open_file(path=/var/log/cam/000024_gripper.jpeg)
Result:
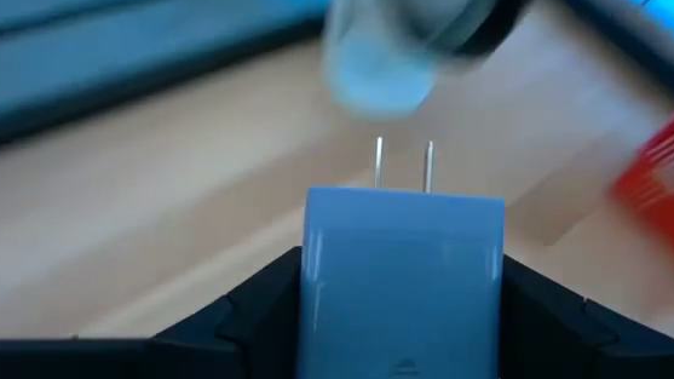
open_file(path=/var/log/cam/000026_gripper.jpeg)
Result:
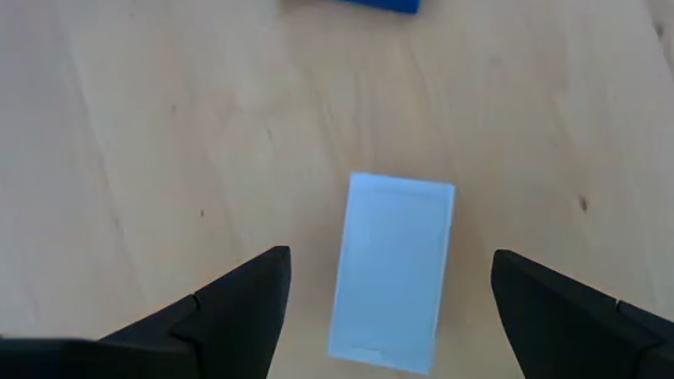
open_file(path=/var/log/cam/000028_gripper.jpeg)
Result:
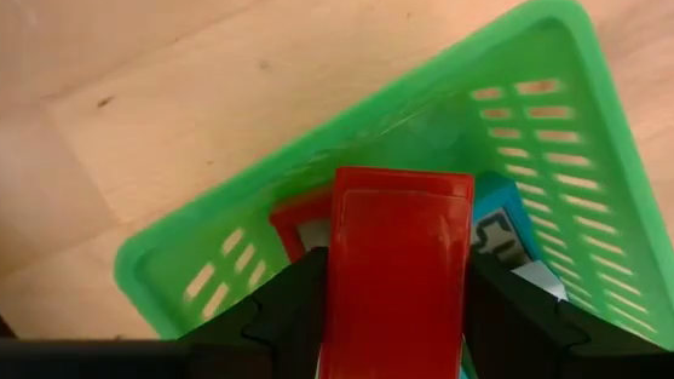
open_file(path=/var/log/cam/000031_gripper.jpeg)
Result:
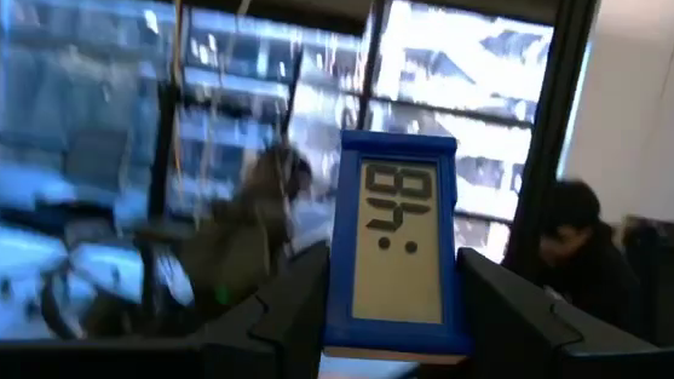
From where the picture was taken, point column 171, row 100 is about 1.119 m away.
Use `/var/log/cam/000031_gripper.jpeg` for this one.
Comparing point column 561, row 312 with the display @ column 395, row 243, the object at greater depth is the display @ column 395, row 243.
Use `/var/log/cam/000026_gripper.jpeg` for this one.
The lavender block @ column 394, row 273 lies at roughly 0.128 m from the camera.
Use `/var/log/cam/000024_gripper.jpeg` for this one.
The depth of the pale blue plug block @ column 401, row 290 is 0.081 m.
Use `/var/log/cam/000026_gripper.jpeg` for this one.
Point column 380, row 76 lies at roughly 0.164 m from the camera.
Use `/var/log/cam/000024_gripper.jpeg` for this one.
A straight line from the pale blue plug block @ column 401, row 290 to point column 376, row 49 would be 0.316 m long.
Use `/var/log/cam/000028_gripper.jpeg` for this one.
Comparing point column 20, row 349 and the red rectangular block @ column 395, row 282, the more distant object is the red rectangular block @ column 395, row 282.
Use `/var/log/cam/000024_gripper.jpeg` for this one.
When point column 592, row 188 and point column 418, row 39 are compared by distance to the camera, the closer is point column 418, row 39.
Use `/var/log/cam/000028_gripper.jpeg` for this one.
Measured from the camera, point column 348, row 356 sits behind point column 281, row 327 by 0.024 m.
